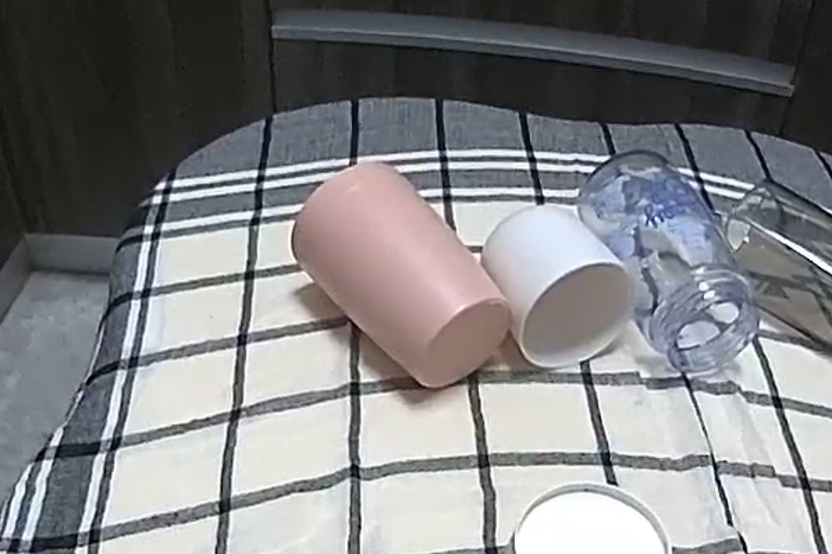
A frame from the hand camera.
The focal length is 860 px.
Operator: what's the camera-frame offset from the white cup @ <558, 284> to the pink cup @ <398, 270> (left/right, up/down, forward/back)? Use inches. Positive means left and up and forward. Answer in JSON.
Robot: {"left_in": 3.0, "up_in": 0.3, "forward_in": 0.2}
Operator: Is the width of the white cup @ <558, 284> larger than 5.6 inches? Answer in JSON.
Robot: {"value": false}
